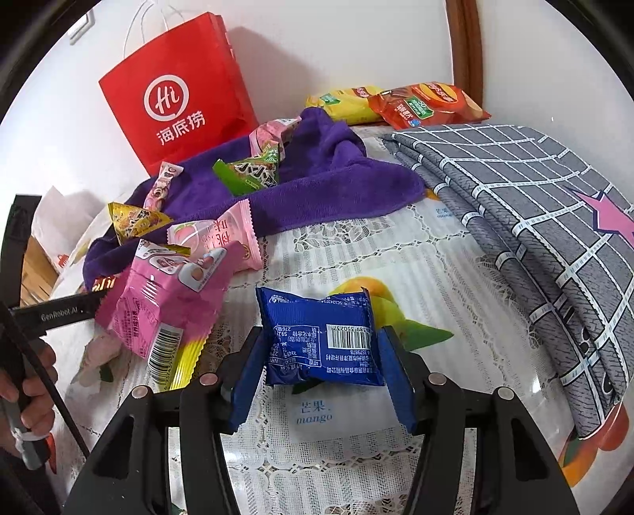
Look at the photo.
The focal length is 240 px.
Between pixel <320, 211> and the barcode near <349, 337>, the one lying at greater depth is pixel <320, 211>.
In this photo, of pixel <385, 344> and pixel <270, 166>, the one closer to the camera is pixel <385, 344>.
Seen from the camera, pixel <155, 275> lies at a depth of 4.2 inches.
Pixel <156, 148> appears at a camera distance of 12.7 inches.
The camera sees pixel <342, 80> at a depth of 15.3 inches.
